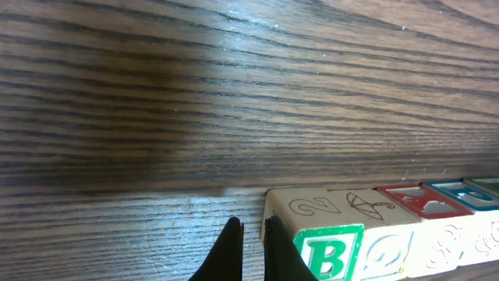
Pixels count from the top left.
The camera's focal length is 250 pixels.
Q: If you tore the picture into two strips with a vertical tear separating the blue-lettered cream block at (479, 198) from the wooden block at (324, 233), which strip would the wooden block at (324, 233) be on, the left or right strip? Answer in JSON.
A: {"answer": "left"}
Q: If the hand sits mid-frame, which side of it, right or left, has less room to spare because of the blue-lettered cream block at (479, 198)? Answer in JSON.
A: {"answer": "right"}
